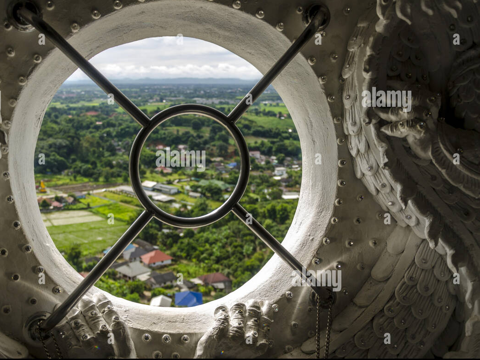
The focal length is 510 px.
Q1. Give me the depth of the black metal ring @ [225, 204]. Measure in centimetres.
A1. 134.1 centimetres.

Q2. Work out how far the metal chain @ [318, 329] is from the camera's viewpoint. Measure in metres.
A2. 1.347 metres.

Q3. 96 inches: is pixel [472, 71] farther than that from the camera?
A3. No.

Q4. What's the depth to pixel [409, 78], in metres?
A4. 1.309 metres.

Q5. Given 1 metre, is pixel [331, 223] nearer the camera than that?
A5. No.

